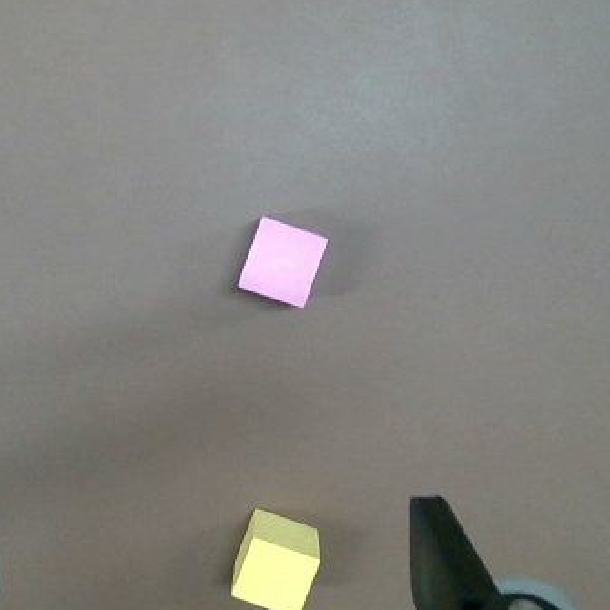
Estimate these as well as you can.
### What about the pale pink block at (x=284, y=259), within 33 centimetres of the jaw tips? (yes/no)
no

